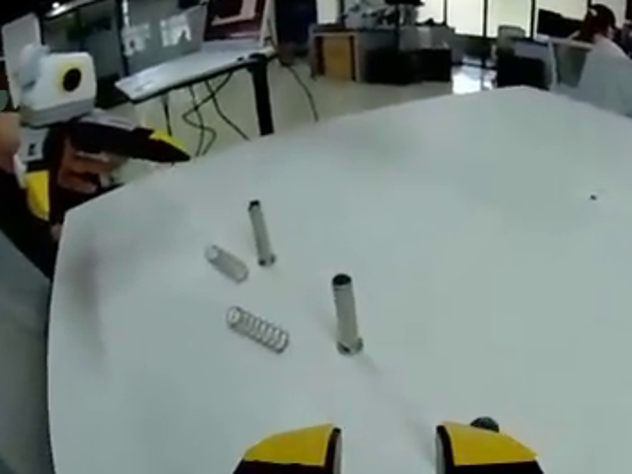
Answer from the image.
The range from the camera to the point at (276, 296) is 30.2 centimetres.
How much farther the point at (290, 42) is than the point at (225, 321) from the camera: 495.6 centimetres.
The z-distance from the camera to the point at (236, 44) is 66.7 centimetres.
The depth of the point at (350, 22) is 493.5 centimetres.
Of the point at (107, 80) and the point at (69, 127), the one in front from the camera's view is the point at (69, 127).
